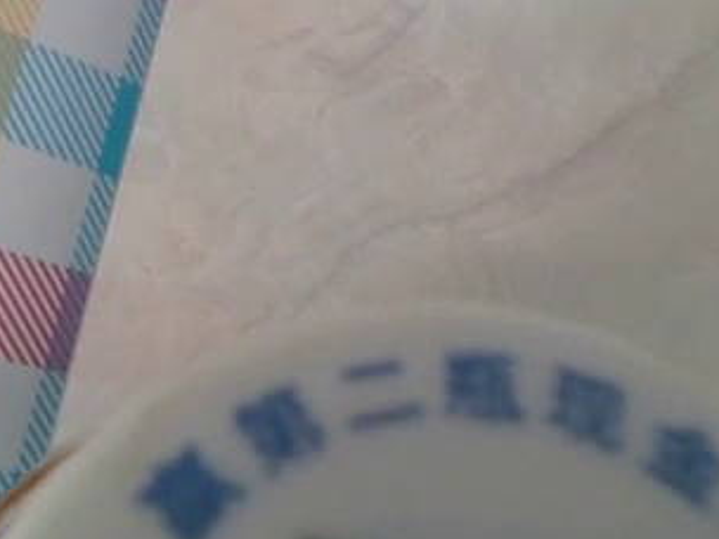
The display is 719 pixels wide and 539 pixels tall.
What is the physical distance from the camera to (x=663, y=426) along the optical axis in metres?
0.07

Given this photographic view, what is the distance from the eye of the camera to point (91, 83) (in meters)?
0.79

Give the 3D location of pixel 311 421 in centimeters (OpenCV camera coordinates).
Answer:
(-0.3, 1.0, 6.4)

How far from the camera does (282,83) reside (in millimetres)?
554

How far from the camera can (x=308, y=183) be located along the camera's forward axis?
19.92 inches

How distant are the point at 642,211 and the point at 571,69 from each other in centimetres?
7.6

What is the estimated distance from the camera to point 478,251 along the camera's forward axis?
0.39 metres

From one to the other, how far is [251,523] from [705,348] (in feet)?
0.89

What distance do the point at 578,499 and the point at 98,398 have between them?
2.003ft

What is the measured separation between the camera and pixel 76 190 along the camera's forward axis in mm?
777

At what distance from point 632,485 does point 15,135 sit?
0.75 m

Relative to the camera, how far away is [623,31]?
1.194 feet

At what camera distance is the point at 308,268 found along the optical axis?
485mm

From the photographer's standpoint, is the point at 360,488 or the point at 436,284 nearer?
the point at 360,488

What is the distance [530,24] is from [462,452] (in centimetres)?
36.5

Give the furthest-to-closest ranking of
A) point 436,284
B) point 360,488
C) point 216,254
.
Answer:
point 216,254
point 436,284
point 360,488

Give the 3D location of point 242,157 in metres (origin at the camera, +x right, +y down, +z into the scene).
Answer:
(-0.073, -0.070, 0.570)

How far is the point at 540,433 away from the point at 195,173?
566 mm

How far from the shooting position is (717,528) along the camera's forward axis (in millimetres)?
65

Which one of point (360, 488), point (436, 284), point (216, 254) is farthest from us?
point (216, 254)

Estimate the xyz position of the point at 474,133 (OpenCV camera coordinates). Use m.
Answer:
(0.050, -0.061, 0.414)

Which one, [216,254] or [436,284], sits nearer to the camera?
[436,284]
